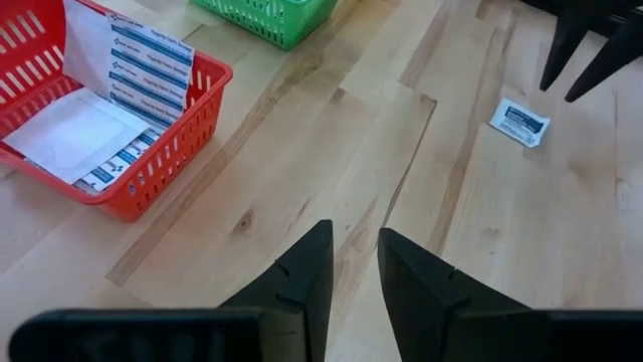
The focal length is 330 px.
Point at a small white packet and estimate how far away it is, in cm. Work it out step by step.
Position in the image: (516, 122)
Edge pixels: (496, 112), (542, 134)
Size in the image = √((542 - 496)² + (134 - 112)²) = 51 px
Physical size ≈ 4.8 cm
Distance from the camera = focal length · physical size / size in the image = 330 · 4.8 / 51 = 31.1 cm
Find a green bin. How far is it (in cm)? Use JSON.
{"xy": [282, 20], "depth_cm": 27.8}
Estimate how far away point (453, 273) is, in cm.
7.3
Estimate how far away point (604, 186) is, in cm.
28.9
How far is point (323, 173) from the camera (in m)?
0.242
